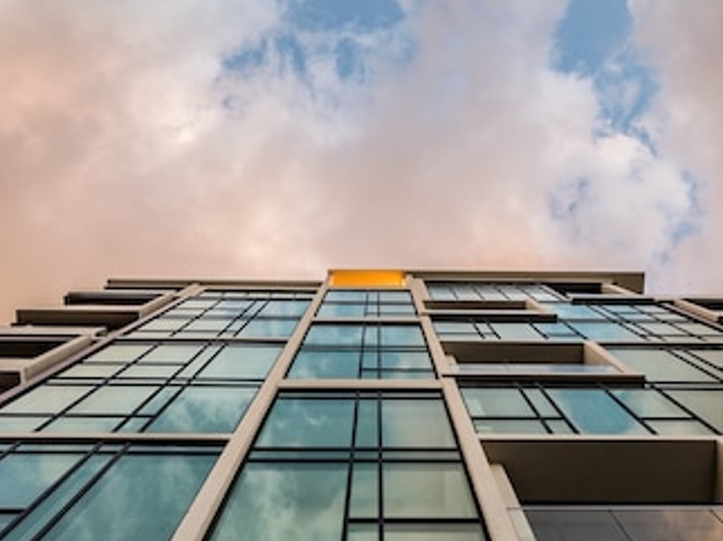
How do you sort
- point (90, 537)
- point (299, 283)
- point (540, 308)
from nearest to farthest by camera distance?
point (90, 537), point (540, 308), point (299, 283)

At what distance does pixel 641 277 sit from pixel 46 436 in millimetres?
31500

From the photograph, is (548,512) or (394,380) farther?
(394,380)

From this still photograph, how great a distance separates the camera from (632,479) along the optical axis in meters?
13.7

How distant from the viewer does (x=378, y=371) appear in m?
19.1

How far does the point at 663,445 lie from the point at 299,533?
825 centimetres

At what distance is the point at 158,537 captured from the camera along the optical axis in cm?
1046

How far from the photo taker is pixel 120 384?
17845mm

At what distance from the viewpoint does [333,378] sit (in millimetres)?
18593

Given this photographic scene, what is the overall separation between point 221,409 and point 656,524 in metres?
10.1

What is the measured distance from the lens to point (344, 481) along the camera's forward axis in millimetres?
12323

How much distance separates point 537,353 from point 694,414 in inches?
267

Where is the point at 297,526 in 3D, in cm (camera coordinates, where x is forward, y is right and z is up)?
(1091, -111, -449)

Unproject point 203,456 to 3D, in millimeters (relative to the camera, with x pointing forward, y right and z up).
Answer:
(13245, -3325, -3962)

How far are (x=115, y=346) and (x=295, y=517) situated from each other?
1307 cm

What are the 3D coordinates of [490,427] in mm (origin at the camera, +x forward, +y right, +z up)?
(15241, 3152, -3886)

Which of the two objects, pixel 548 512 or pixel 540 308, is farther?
pixel 540 308

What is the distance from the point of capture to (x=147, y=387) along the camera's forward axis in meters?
17.6

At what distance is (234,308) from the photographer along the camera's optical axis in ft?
90.0

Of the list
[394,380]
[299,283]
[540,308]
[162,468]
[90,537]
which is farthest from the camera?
[299,283]

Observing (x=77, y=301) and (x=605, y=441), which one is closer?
(x=605, y=441)

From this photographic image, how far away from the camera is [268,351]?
20.8m

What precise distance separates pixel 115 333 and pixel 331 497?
48.2ft
